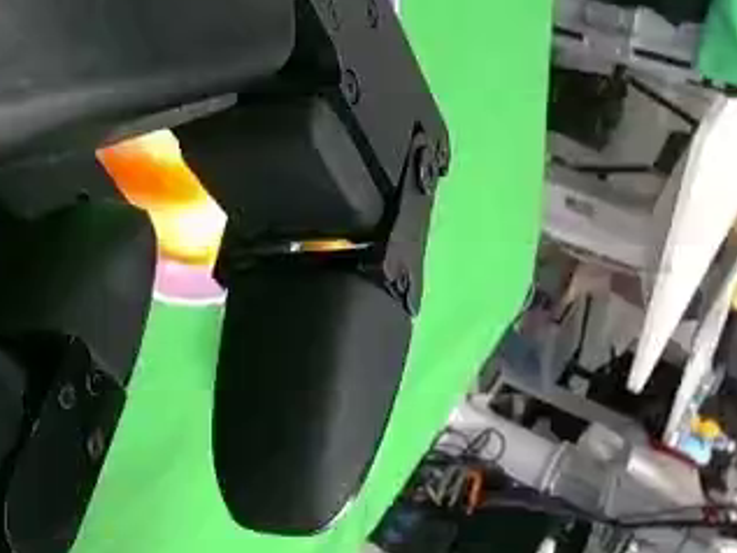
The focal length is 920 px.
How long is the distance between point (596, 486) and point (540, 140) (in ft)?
7.36

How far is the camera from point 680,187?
4.099 ft

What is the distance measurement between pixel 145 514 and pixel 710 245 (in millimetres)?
1347

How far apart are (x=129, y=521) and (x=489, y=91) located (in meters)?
0.39

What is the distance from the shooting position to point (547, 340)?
124.34 inches

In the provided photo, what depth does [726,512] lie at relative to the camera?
8.927ft

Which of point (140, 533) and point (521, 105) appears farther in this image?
point (521, 105)

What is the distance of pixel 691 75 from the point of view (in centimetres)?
109.3

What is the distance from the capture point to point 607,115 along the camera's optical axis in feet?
9.90

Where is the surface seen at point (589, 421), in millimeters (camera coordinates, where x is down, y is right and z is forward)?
(470, 704, 2967)

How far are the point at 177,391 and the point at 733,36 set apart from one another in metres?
0.81

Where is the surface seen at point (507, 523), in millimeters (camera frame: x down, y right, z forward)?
(745, 414, 2739)

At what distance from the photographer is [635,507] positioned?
2.81 metres

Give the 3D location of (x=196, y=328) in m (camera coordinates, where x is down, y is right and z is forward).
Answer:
(0.026, -0.083, 0.439)

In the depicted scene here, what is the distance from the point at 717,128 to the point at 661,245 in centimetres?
19.6

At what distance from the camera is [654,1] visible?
1.05m

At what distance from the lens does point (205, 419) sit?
0.48 meters

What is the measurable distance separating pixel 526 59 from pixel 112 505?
0.45 m

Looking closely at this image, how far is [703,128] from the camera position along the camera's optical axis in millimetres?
1195
